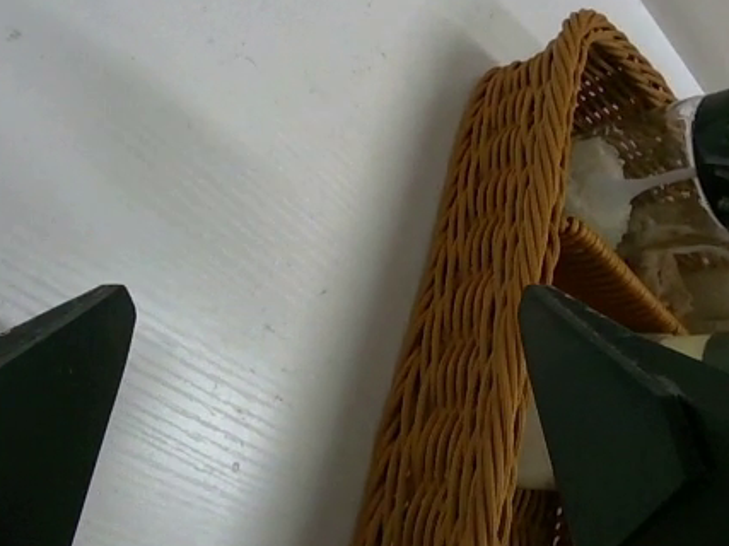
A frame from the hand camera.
Question: does the brown wicker divided tray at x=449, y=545 fall within 38 millimeters of gripper tips
Answer: no

